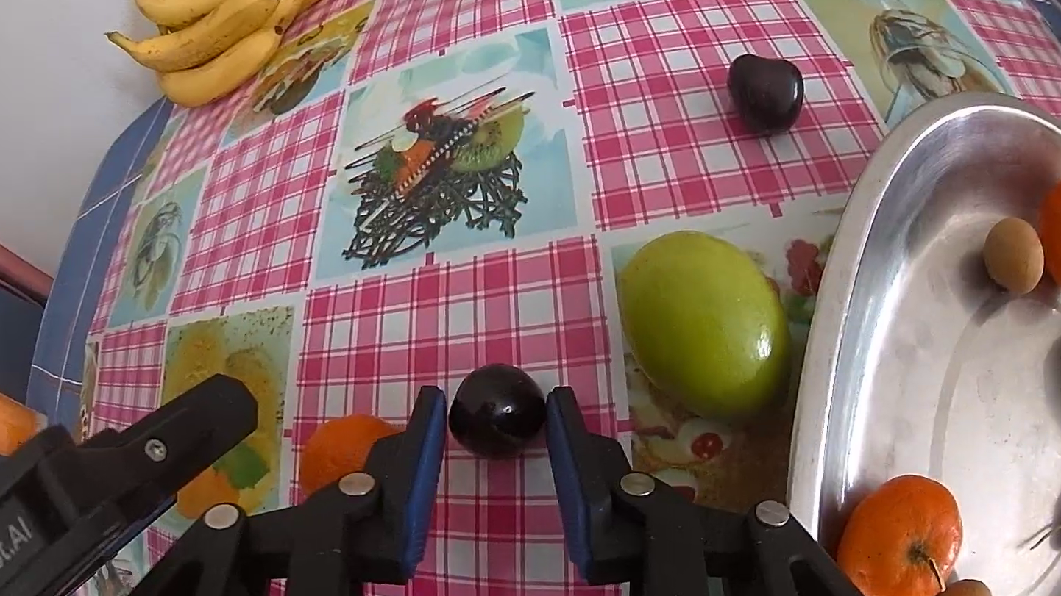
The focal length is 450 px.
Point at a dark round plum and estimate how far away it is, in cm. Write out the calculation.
Position in the image: (498, 418)
Edge pixels: (482, 456), (515, 367)
Span in pixels = √((515 − 482)² + (456 − 367)²) = 95 px
Physical span ≈ 2.6 cm
Depth = focal length × physical span ÷ span in pixels = 450 × 2.6 ÷ 95 = 12.3 cm
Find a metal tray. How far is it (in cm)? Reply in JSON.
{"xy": [844, 306], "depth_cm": 7.9}
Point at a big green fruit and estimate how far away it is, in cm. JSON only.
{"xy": [704, 325], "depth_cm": 9.1}
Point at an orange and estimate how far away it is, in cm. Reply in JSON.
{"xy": [340, 453], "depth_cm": 11.5}
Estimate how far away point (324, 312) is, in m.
0.177
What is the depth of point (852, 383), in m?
0.088
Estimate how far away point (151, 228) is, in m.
0.283
